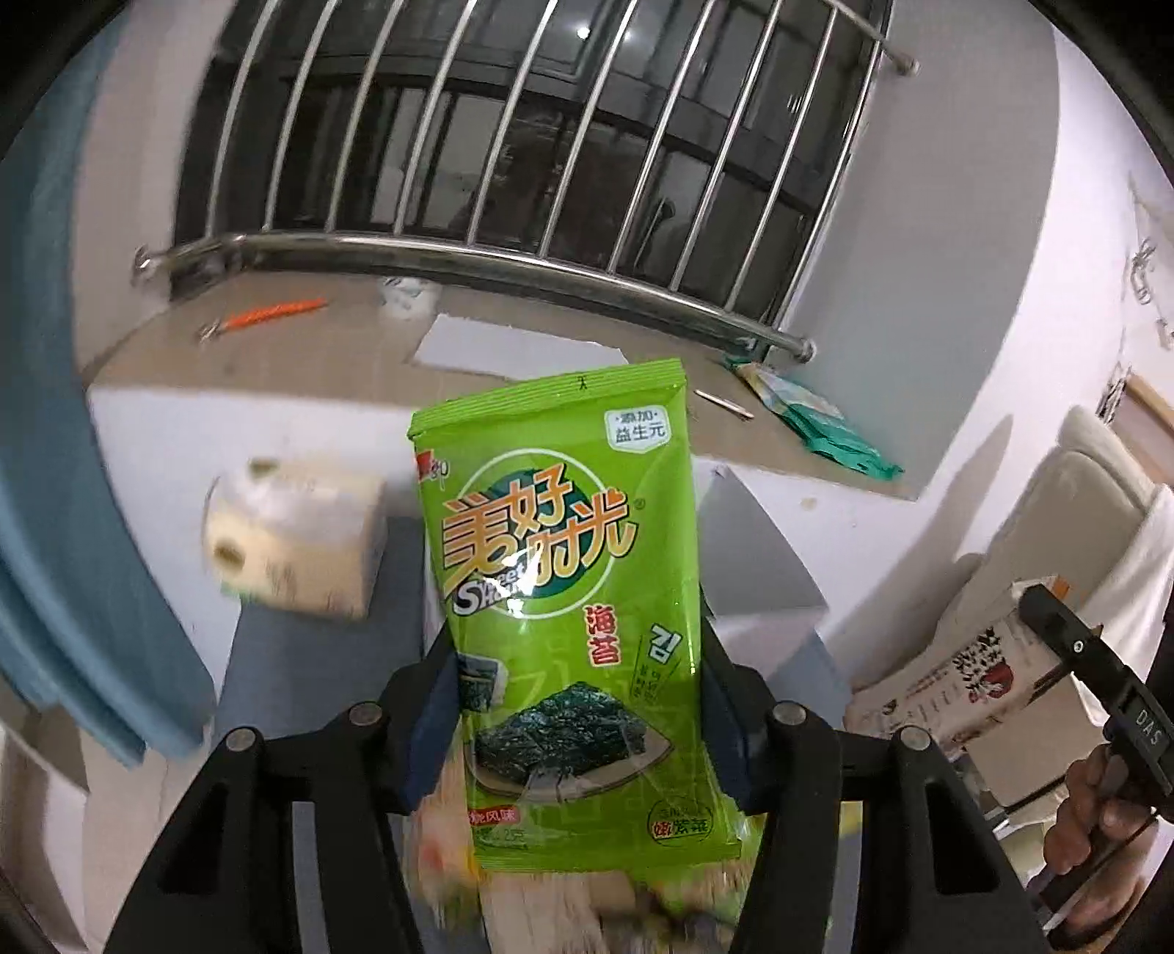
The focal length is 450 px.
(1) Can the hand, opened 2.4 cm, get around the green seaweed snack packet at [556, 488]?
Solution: no
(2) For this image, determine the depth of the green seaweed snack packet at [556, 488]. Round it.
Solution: From the viewpoint of this photo, the green seaweed snack packet at [556, 488] is 4 in away.
